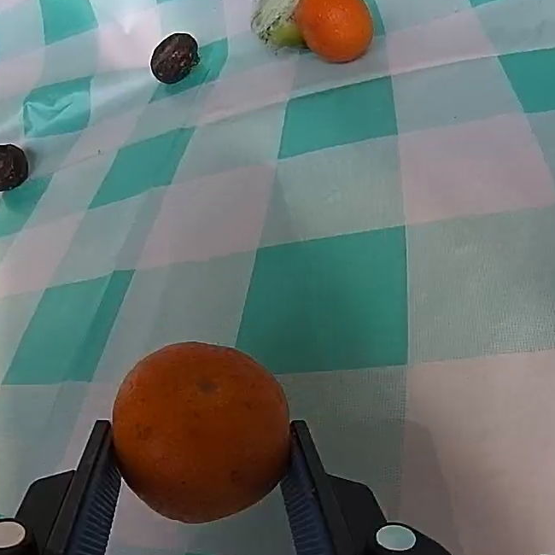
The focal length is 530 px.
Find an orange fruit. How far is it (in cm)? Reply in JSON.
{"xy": [202, 421], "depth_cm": 10.2}
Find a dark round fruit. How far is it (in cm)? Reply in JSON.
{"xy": [178, 51], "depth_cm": 33.0}
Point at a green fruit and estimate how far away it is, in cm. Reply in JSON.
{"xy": [273, 20], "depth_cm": 27.9}
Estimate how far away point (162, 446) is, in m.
0.102
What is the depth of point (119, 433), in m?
0.109
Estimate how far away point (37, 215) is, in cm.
31.5
